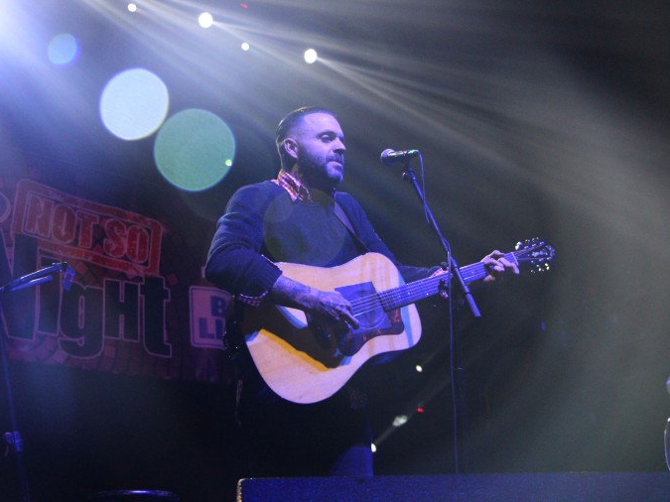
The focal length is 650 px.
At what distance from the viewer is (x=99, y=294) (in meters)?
4.75

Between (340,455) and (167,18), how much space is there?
11.7 feet

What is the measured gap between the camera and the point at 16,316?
432cm

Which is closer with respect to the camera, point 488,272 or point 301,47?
point 488,272

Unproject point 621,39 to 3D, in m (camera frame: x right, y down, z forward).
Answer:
(2.05, -1.52, 4.67)

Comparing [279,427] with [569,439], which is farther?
[569,439]

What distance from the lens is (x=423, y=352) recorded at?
5498 mm

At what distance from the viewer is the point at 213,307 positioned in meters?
5.33

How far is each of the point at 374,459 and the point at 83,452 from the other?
2154 millimetres

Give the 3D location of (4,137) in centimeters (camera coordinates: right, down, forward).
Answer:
(-236, -81, 465)

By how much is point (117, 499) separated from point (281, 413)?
1.07 meters

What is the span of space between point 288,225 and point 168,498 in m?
1.41

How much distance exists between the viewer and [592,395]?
15.7 feet

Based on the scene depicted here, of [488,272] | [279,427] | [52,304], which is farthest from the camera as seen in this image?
[52,304]

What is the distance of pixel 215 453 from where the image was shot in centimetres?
492

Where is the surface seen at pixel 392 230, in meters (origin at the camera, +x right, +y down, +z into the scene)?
(0.47, -0.17, 5.34)

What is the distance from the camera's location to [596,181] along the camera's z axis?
5071 mm

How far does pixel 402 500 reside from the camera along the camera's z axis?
5.64 feet

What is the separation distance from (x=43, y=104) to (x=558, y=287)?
4.16 metres

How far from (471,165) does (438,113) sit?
50cm

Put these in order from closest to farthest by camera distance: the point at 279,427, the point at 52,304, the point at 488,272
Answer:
the point at 279,427 → the point at 488,272 → the point at 52,304

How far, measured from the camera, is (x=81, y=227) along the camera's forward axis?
4.84 meters
